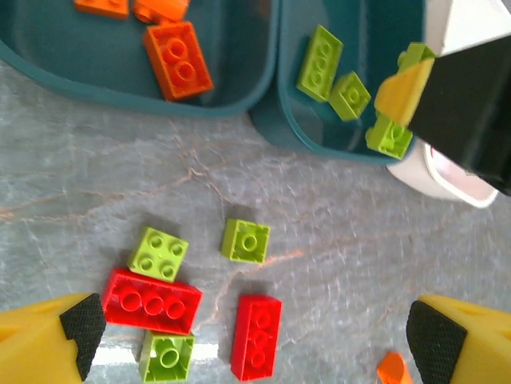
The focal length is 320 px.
Operator: Which gripper side, left or right, should face away from the small green brick at (168,356) for a sideways push, as the camera sees it?
Robot: right
Operator: If I poke the left side of the lone green brick at (245,241), as seen in the image, does it move closer to the small green brick at (168,356)?
Robot: no
Operator: Which direction, right or left, must x grow across the image so that the lone green brick at (245,241) gets a larger x than the green square brick at (159,254)?
Robot: right
Operator: Which is safer from a crop that removes the bottom part of the photo, the long red brick at (152,300) or the lone green brick at (245,241)?
Robot: the lone green brick
